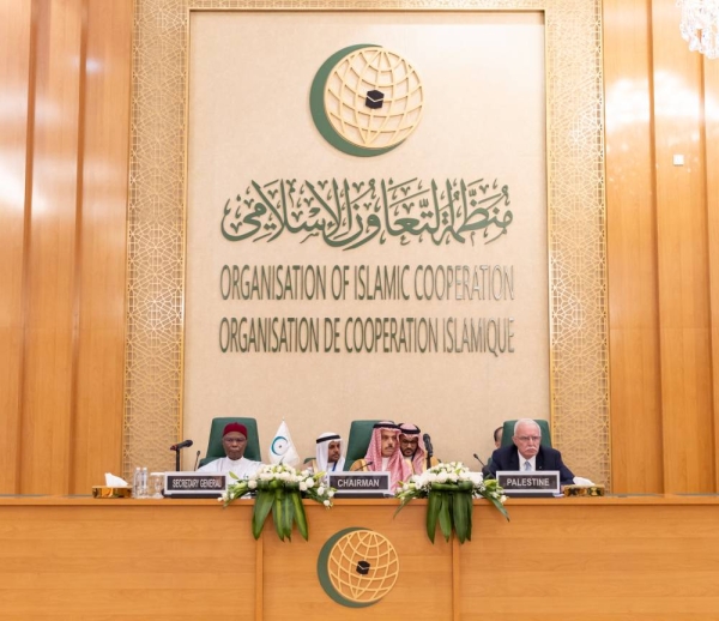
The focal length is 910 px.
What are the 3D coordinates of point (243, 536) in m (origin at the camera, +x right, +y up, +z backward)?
(-0.48, -0.93, -3.74)

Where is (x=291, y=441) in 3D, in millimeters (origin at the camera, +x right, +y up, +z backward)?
(-435, -843, -5816)

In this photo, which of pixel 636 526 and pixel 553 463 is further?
pixel 553 463

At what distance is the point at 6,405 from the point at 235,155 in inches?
91.0

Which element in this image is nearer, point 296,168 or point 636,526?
point 636,526

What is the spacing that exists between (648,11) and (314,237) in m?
2.85

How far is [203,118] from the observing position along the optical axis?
21.2ft

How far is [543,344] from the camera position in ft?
20.7

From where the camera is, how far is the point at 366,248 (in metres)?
6.36

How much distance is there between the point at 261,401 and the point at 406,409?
100 centimetres

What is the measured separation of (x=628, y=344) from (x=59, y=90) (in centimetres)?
431

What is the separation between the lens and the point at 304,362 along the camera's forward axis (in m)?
6.27

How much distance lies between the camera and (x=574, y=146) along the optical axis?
6402 mm

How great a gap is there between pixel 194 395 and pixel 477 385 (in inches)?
76.9

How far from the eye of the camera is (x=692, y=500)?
12.3ft

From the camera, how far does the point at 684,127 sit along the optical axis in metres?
6.28

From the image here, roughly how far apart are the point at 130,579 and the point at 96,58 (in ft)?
13.3

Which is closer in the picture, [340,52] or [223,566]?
[223,566]

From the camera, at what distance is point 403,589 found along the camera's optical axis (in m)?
3.70

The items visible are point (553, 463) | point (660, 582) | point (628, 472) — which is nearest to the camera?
point (660, 582)

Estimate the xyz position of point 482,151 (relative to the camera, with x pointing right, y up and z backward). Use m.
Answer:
(0.87, 1.13, -6.42)

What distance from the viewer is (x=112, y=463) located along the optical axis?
613 centimetres

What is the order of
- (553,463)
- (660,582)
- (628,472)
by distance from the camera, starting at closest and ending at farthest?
1. (660,582)
2. (553,463)
3. (628,472)
